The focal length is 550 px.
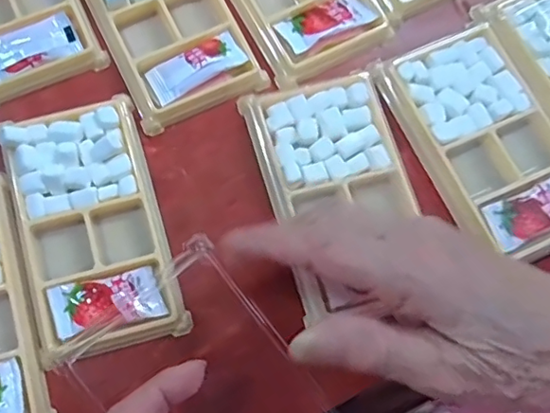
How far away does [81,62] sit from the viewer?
307mm

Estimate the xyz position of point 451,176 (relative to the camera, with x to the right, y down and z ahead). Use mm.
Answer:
(93, -18, 335)

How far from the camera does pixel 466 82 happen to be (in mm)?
349

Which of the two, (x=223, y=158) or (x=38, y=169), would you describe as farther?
(x=223, y=158)

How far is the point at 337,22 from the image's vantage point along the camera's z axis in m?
0.340

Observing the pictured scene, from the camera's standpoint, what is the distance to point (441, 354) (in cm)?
22.0

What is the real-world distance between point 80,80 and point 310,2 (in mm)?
149

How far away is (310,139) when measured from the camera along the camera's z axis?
12.73 inches

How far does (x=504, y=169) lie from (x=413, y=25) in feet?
0.337

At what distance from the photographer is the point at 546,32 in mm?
367

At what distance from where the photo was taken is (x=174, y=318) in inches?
11.16

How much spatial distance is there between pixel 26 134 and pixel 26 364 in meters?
0.121

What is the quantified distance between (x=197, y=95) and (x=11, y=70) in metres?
0.109

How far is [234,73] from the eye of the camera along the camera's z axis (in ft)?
1.062

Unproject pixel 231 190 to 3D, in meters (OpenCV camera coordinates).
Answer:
(-0.027, -0.009, 0.314)

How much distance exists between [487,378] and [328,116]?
16.2 centimetres

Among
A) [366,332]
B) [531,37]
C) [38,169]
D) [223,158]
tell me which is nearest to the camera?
[366,332]

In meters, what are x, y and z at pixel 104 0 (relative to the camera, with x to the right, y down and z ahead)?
(-0.101, -0.122, 0.305)

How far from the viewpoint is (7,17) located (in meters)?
0.304

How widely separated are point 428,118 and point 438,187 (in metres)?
0.039

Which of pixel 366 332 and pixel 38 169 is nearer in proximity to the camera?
pixel 366 332

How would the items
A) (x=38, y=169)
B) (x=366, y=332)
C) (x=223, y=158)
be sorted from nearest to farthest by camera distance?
1. (x=366, y=332)
2. (x=38, y=169)
3. (x=223, y=158)
